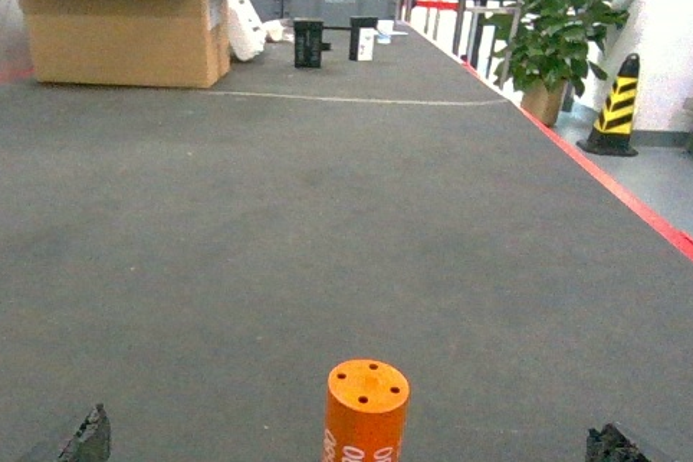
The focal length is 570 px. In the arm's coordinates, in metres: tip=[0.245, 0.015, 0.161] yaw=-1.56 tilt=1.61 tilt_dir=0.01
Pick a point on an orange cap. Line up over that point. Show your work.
Orange cap: pixel (363, 431)
Going straight down, the gripper lands: below the image
Error right in the image ≈ 0.037 m
Error up in the image ≈ 0.158 m
Image right, in the arm's axes = (cos(yaw), sin(yaw)) = (cos(-1.56), sin(-1.56)) = (0.011, -1.000)
Image up, in the arm's axes = (-sin(yaw), cos(yaw)) = (1.000, 0.011)
Move = error right × image right + error up × image up = 0.037 × (0.011, -1.000) + 0.158 × (1.000, 0.011) = (0.158, -0.035) m
New position = tip + move = (0.245, 0.015) + (0.158, -0.035) = (0.403, -0.020) m
Distance to move = √(0.158² + (-0.035)²) = 0.162 m
Already lined up (within 0.02 m)? 0.162 ≥ 0.02, so no
